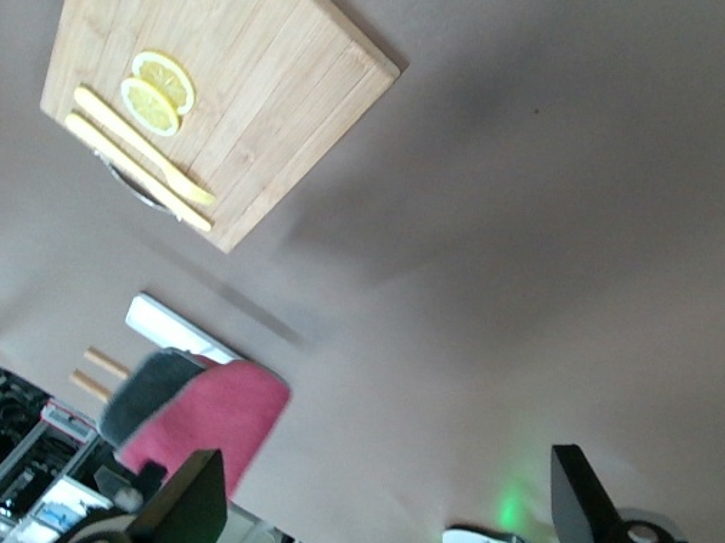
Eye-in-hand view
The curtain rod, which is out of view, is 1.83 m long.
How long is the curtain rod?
1.83 m
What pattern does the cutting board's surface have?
It has a striped wood grain made of parallel strips.
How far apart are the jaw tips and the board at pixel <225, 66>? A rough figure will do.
378 millimetres
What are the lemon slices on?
A wooden cutting board
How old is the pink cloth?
Can't tell from the photo
